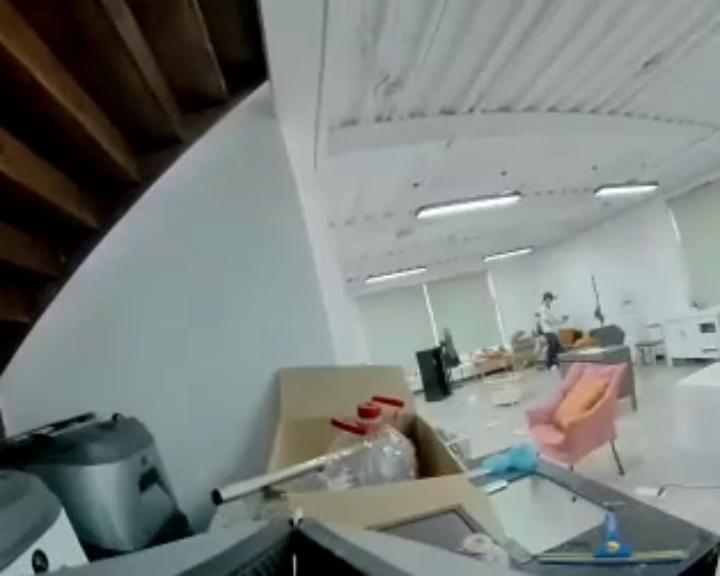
Query: Not the pixel distance, the real one: how far is pixel x=402, y=88 from pixel x=287, y=292? A rough figure will do.
Result: 1.5 metres
Query: How far is pixel x=129, y=457 away from pixel x=562, y=248? A rough figure will do.
Result: 6.2 metres
Query: So is pixel x=129, y=457 further from the camera than 0.4 metres, would you say?
Result: yes
